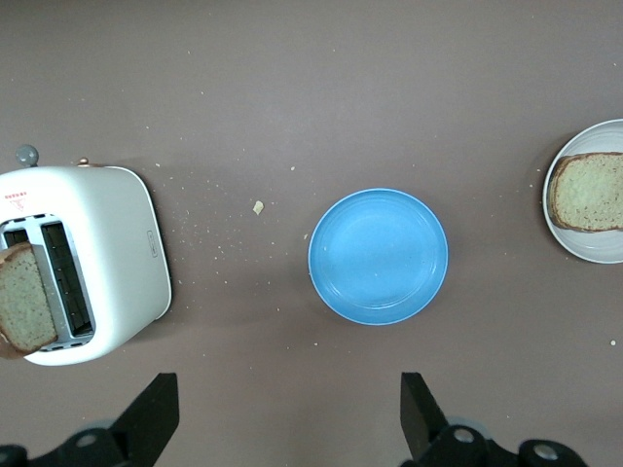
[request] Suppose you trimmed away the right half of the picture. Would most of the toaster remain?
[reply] yes
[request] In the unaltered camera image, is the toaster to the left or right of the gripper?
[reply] left
